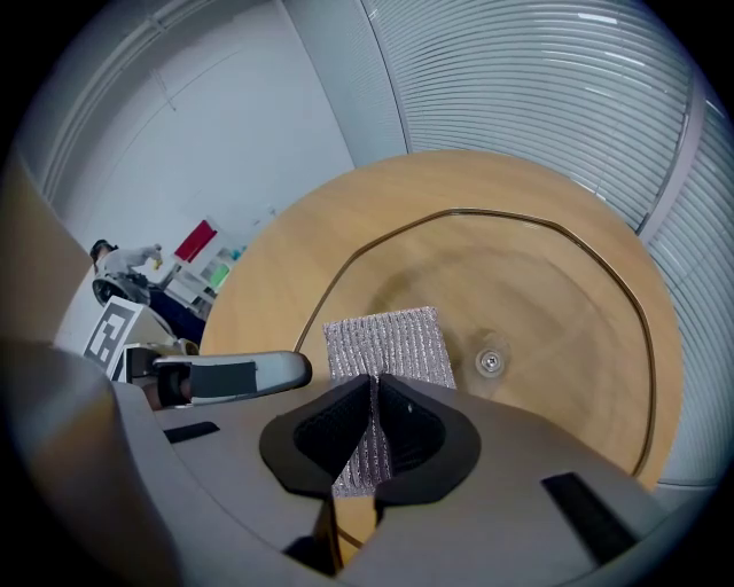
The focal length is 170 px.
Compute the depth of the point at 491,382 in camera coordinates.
Approximately 13.0 cm
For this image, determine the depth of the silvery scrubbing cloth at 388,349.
Approximately 12.2 cm
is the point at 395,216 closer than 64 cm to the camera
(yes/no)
Yes
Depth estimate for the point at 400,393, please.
Approximately 8.0 cm
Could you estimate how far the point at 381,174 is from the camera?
Approximately 43.6 cm
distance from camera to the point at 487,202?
Approximately 26.0 cm
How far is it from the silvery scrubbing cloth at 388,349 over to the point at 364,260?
Approximately 16.5 cm
